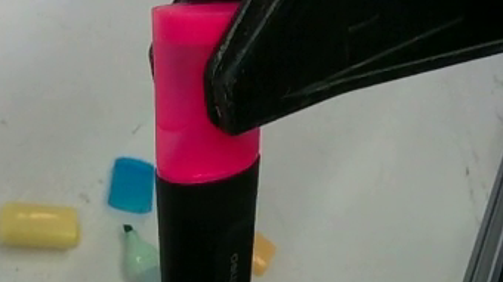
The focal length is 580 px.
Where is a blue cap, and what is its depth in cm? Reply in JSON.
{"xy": [133, 174], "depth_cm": 35.6}
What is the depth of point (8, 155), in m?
0.335
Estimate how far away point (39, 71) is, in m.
0.365
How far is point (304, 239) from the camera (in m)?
0.413
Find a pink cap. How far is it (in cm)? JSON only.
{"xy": [197, 152], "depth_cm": 11.1}
